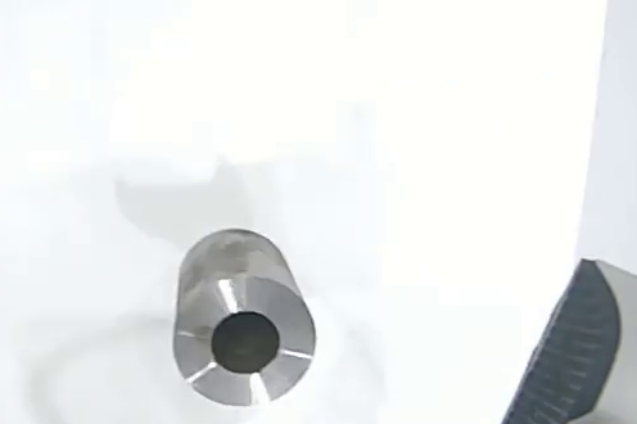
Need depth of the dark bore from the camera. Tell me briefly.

Looks like 16 centimeters.

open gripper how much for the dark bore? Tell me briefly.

Maybe 2 centimeters.

